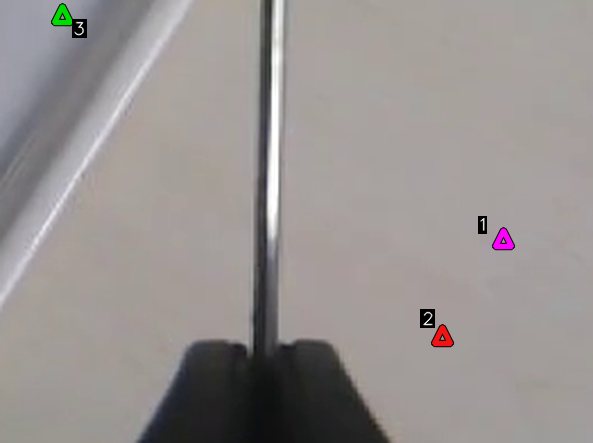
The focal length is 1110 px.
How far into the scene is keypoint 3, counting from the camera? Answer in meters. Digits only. 0.224
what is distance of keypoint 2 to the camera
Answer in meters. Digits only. 0.216
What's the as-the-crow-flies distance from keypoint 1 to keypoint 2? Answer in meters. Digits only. 0.022
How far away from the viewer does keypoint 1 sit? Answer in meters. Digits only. 0.217
